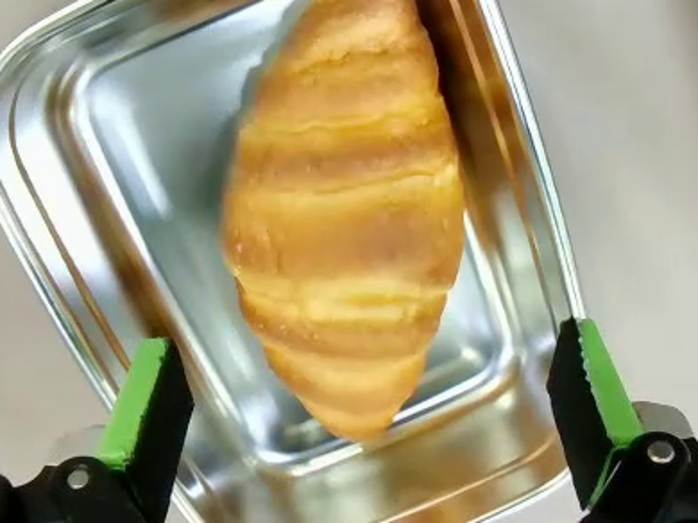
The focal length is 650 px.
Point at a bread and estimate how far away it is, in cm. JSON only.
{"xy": [344, 197], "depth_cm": 16.2}
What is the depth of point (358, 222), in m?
0.163
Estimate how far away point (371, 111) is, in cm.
16.3
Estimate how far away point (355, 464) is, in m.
0.222
